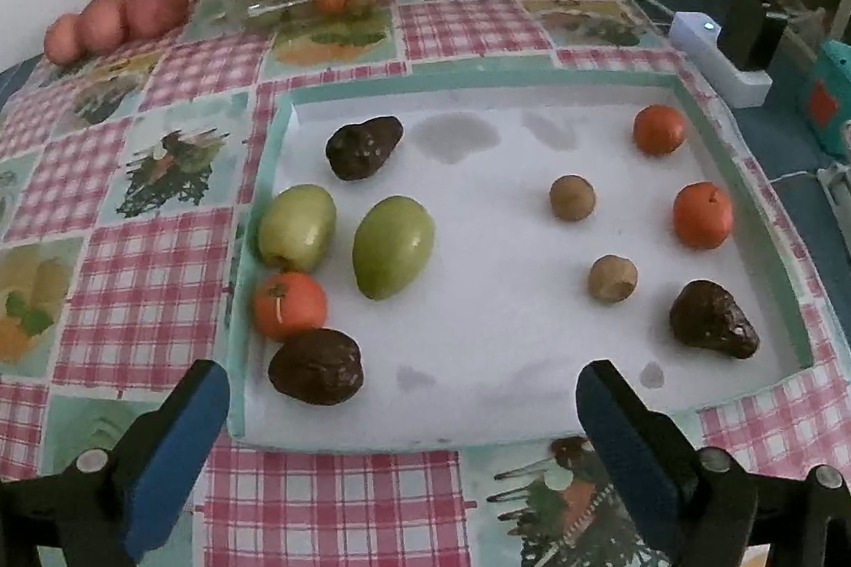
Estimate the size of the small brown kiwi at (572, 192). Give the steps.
Physical size ≈ 2.6 cm
Endpoints: (572, 175), (572, 221)
Size in pixels = 221 - 175 = 46 px
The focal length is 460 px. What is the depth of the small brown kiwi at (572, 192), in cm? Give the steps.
Distance from the camera = focal length × physical size / size in pixels = 460 × 2.6 / 46 = 26.0 cm
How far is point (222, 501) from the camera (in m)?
0.185
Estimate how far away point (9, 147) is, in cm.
37.9
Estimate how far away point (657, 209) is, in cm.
25.6
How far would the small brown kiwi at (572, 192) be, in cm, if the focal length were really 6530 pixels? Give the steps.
Distance from the camera = focal length × physical size / size in pixels = 6530 × 2.6 / 46 = 369.1 cm
